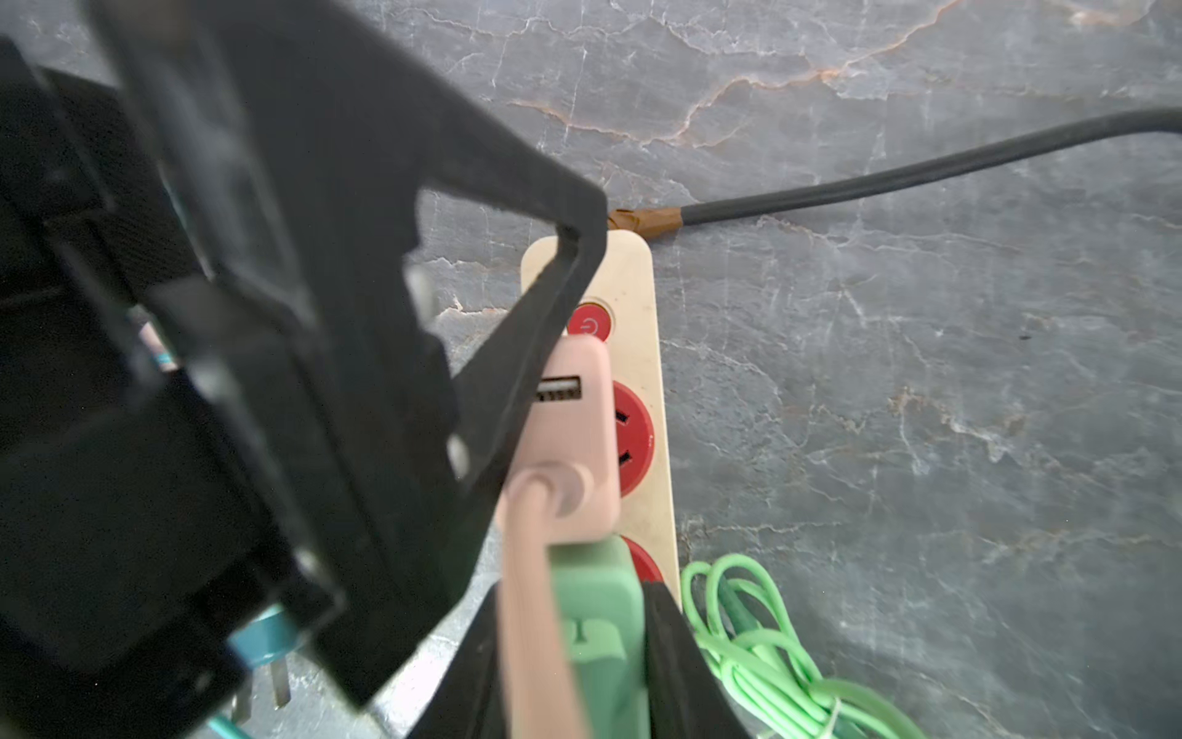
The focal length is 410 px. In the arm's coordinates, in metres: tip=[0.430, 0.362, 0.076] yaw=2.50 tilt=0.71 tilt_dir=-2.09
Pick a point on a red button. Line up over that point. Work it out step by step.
Red button: pixel (588, 319)
Where the gripper would land: (580, 603)
Offset right in the image ≈ 0.000 m
Offset up in the image ≈ 0.074 m
Image right, in the arm's axes = (cos(yaw), sin(yaw)) = (cos(2.50), sin(2.50)) = (-0.801, 0.598)
Image up, in the arm's axes = (-sin(yaw), cos(yaw)) = (-0.598, -0.801)
Move = offset right × image right + offset up × image up = 0.000 × (-0.801, 0.598) + 0.074 × (-0.598, -0.801) = (-0.044, -0.059) m
Goal = tip + move = (0.430, 0.362) + (-0.044, -0.059) = (0.386, 0.303) m
Length of the move = √((-0.044)² + (-0.059)²) = 0.074 m
Lined up already (within 0.02 m)? 0.074 ≥ 0.02, so no
